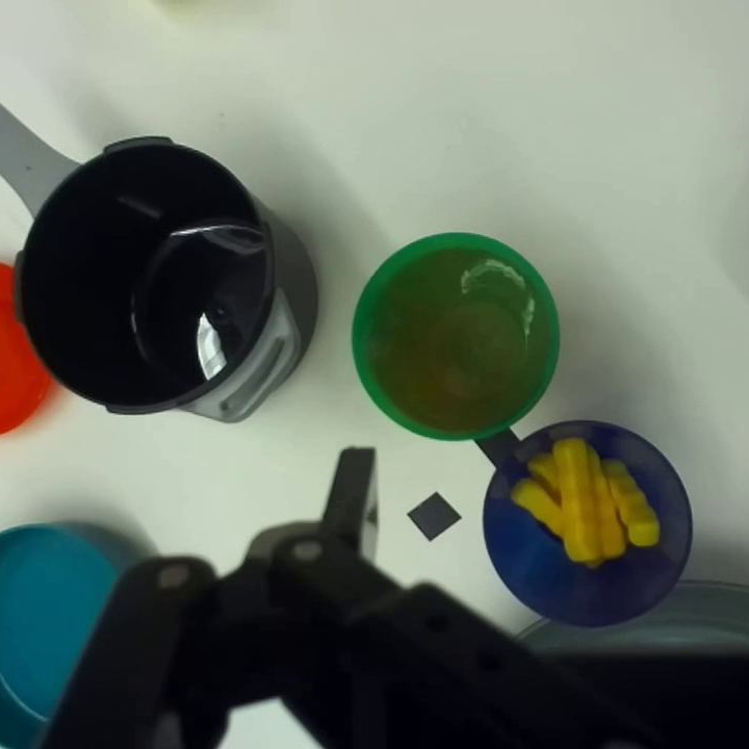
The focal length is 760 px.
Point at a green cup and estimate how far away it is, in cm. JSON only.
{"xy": [457, 310], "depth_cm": 36.0}
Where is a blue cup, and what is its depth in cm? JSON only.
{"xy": [582, 596], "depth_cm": 30.6}
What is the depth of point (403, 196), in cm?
38.0
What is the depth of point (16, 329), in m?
0.419
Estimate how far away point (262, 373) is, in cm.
31.2
